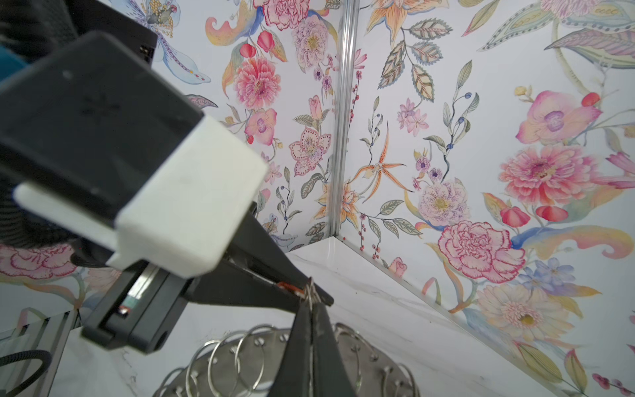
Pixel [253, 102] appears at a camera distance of 23.6 inches.
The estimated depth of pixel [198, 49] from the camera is 19.6 inches.
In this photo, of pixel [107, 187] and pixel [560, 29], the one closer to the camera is pixel [107, 187].
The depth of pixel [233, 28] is 20.7 inches.
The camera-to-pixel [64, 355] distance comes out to 15.8 inches.
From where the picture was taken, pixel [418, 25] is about 21.5 inches away.
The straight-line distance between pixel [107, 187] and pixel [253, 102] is 24.0 inches.
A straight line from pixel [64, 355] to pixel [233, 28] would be 27.5 inches long.
